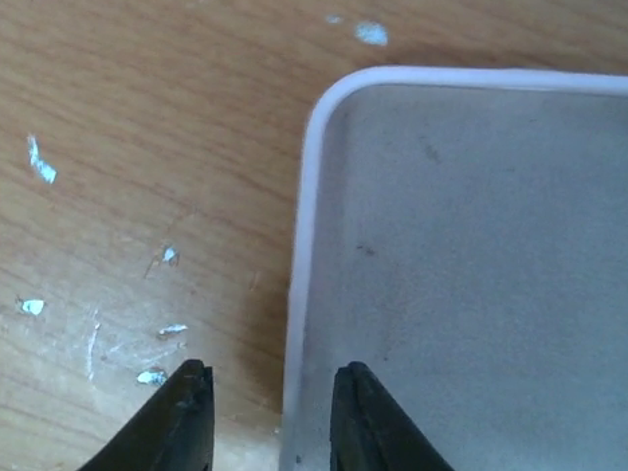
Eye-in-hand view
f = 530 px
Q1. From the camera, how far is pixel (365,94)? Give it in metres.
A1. 0.099 m

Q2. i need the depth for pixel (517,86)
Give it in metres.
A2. 0.096 m

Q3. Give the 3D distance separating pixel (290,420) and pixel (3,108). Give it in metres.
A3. 0.088 m

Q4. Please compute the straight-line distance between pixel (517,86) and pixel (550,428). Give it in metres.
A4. 0.065 m

